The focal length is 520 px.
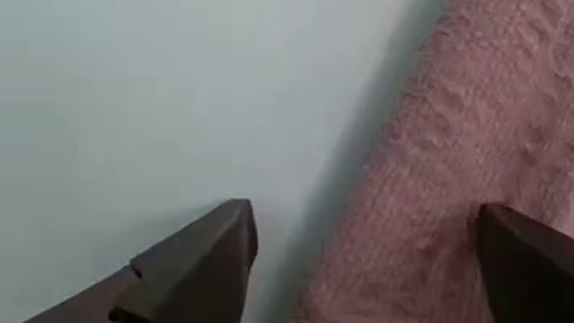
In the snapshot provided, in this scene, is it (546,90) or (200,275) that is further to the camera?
(546,90)

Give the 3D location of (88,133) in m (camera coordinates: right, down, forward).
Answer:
(-0.042, -0.006, 0.111)

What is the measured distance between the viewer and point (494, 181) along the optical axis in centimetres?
11.3

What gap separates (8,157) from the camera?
107 mm

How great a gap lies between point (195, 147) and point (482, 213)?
62 mm

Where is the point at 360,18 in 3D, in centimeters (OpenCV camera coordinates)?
(1.8, -3.6, 12.7)

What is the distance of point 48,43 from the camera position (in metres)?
0.110

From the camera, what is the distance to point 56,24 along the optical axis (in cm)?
11.1

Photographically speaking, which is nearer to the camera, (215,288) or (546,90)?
(215,288)

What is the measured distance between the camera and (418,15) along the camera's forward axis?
130mm

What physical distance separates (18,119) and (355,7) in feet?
0.263

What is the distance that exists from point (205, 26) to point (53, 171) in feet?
0.149

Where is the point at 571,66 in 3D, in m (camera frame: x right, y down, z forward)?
(0.066, -0.022, 0.115)

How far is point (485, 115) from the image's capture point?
0.112 metres

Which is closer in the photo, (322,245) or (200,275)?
(200,275)

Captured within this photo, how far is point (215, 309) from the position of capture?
0.268 ft

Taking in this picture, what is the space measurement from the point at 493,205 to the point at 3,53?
0.104 m

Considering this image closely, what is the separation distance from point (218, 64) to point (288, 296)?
55 millimetres

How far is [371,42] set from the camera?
12.8 centimetres

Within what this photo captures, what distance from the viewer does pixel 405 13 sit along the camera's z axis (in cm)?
13.0

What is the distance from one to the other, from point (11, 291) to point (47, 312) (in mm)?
49
